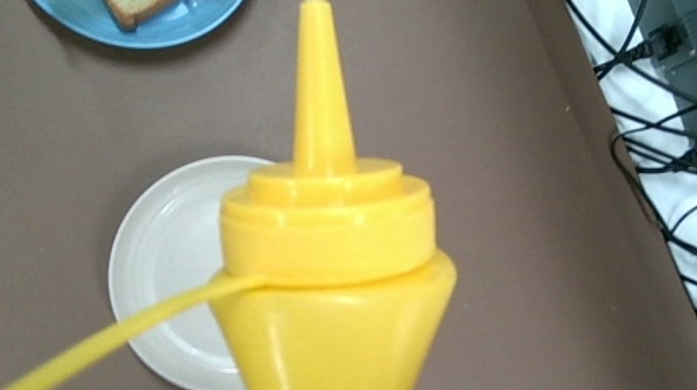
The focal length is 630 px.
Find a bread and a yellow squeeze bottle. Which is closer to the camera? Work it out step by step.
Bread: at (132, 0), depth: about 49.9 cm
Yellow squeeze bottle: at (334, 227), depth: about 9.8 cm
Comparison: 9.8 < 49.9
Closer: yellow squeeze bottle
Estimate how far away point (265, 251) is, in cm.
9.9
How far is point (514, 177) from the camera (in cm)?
60.4
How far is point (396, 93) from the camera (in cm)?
57.6
